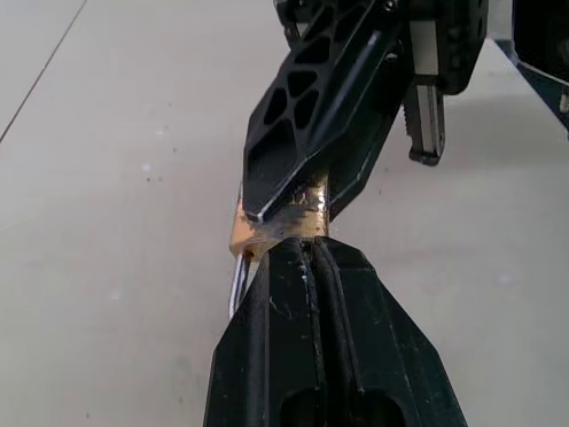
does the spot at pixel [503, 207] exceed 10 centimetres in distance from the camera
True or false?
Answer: true
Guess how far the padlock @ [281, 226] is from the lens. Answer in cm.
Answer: 10.7 centimetres
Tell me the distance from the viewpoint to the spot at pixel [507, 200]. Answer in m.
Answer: 0.263 metres
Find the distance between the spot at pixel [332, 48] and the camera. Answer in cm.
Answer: 11.8 centimetres
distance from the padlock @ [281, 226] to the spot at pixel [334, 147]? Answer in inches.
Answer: 0.9 inches
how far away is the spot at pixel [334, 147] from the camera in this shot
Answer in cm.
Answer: 11.1 centimetres
